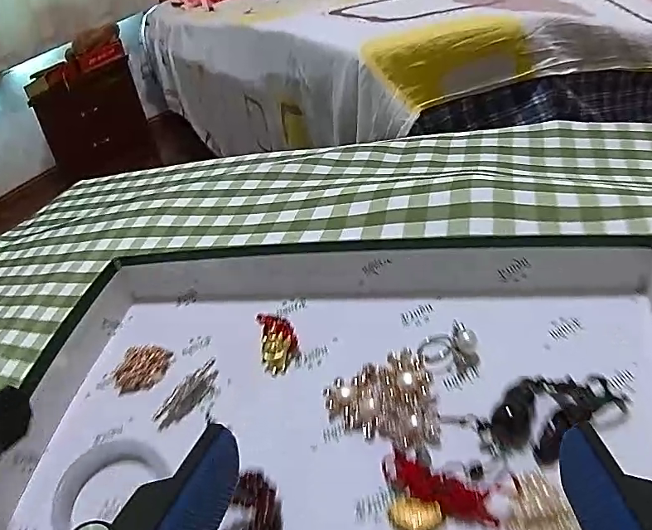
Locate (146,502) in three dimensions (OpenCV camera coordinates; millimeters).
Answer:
(-34, 42, 82)

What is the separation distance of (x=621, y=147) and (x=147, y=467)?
0.442 metres

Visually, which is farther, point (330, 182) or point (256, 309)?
point (330, 182)

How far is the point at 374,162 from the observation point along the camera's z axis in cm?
45.2

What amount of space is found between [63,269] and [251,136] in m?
0.622

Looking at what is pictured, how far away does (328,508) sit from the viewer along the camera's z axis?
7.42 inches

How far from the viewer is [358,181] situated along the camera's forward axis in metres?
0.409

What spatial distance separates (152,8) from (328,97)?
6.392 feet

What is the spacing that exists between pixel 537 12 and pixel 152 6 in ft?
6.714

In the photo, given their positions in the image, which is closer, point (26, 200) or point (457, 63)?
point (457, 63)

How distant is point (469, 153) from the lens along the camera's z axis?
43.6cm

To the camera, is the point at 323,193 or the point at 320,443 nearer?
the point at 320,443

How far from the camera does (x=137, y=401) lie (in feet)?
0.860

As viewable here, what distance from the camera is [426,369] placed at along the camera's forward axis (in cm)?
23.5

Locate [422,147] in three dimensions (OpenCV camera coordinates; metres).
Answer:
(0.088, -0.110, 0.461)

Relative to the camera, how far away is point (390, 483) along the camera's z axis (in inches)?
7.53

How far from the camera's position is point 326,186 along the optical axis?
0.416m

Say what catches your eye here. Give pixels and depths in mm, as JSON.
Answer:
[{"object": "red-knotted gold pendant", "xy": [434, 496], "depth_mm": 174}, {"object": "pearl brooch", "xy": [393, 396], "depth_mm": 226}]
